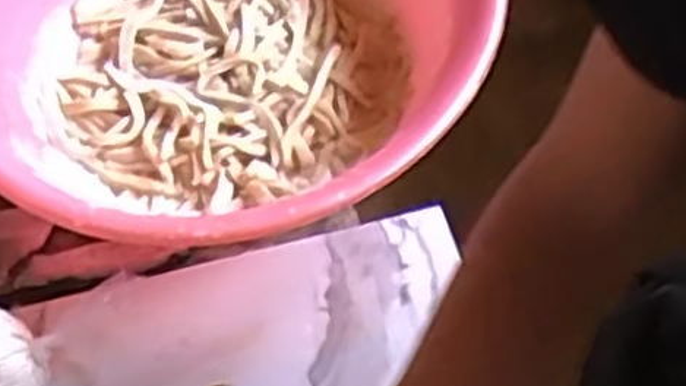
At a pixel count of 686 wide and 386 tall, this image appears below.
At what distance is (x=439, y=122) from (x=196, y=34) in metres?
0.255

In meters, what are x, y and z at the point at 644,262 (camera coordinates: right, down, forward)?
(0.133, 0.030, 0.459)

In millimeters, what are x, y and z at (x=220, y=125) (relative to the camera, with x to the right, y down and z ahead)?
(-94, -52, 744)

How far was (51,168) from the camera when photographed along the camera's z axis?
2.371ft

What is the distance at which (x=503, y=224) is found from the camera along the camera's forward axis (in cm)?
47.7

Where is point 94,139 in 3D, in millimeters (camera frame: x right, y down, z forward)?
(-195, -42, 760)

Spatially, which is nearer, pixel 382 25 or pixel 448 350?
pixel 448 350

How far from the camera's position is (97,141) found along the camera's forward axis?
0.758 meters

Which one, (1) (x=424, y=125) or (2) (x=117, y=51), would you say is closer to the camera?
(1) (x=424, y=125)

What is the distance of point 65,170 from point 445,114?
0.960 feet

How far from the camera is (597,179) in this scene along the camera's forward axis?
1.454 feet

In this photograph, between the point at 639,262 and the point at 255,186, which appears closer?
the point at 639,262

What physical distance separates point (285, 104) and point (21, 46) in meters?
0.224

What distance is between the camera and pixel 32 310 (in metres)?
0.682

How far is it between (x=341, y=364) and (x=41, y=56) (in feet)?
1.187

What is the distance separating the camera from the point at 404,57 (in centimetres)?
79.0

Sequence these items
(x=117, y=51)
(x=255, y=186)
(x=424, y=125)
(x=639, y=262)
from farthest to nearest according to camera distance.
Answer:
(x=117, y=51) > (x=255, y=186) > (x=424, y=125) > (x=639, y=262)

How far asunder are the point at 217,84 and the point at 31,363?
261mm

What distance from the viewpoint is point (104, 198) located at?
2.392ft

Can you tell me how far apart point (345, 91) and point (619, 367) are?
0.344 m

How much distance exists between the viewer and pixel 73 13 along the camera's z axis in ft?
2.707

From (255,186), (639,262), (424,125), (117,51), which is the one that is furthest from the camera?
(117,51)

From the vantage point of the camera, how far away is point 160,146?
74.3 cm
